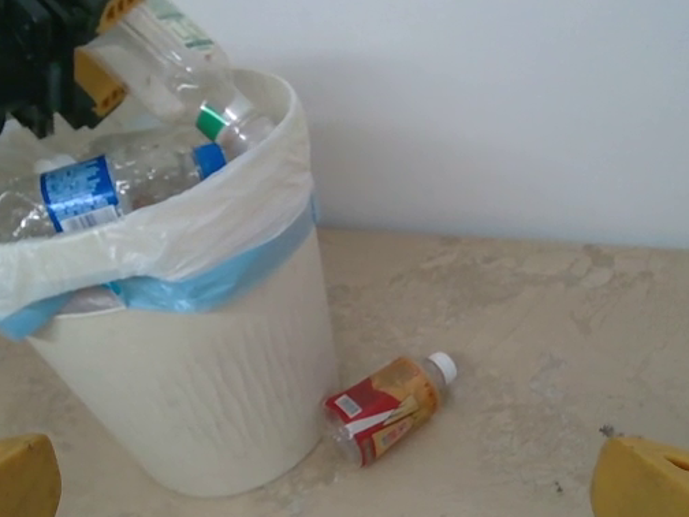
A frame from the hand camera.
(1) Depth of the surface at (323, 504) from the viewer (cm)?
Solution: 45.2
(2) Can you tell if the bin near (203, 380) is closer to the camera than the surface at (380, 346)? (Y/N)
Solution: Y.
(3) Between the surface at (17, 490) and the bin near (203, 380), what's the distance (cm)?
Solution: 29.2
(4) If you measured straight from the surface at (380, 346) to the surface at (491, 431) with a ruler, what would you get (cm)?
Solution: 15.0
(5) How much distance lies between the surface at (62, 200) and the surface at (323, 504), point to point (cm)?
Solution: 31.7
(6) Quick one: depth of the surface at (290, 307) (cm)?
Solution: 39.3
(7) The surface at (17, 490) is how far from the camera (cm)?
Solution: 8.1
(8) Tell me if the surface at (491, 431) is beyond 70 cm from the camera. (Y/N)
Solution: N.
